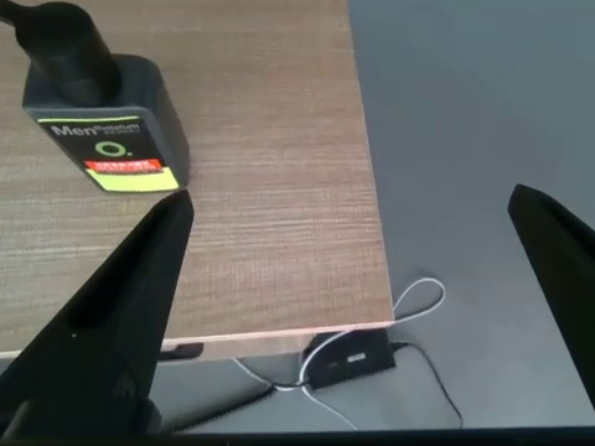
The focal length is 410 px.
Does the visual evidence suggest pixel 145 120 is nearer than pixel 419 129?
Yes

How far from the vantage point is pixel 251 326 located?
0.284 m

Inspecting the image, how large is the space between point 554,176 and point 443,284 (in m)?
0.468

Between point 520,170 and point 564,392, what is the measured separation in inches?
22.46

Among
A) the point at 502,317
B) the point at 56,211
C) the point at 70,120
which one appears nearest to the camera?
the point at 70,120

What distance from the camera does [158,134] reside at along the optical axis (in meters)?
0.251

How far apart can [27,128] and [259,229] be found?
198mm

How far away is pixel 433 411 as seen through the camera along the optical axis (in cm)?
89.5

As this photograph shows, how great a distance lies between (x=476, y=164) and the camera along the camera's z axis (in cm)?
107.0

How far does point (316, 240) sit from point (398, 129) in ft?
2.809

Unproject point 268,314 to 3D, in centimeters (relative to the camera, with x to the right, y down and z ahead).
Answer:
(-2.0, 6.5, 28.8)

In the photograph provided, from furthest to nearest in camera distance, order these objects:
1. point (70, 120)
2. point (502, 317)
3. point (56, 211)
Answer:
point (502, 317) → point (56, 211) → point (70, 120)

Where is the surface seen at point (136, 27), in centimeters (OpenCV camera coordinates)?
(-14.3, -17.4, 36.2)

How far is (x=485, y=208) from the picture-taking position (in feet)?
3.404

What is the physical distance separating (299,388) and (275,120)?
0.730m

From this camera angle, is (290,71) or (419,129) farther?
(419,129)

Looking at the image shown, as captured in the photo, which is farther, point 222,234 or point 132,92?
point 222,234

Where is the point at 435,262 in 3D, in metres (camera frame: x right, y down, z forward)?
(0.347, 0.098, 0.991)

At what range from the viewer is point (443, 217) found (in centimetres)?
102.2

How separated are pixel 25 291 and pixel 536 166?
1.188 meters

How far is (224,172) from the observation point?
324 millimetres

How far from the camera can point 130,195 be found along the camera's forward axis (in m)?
0.312

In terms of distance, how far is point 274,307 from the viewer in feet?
0.949
